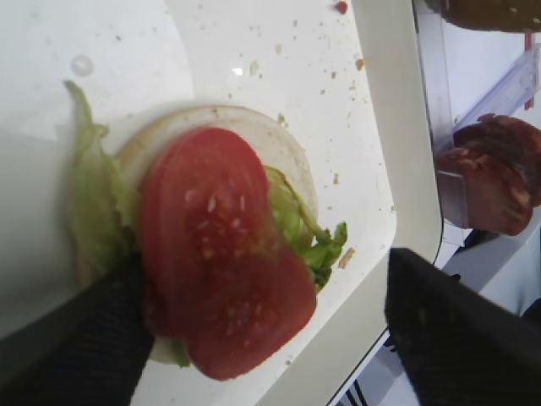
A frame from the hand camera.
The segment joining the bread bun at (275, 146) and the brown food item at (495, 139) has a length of 13.9 centimeters.
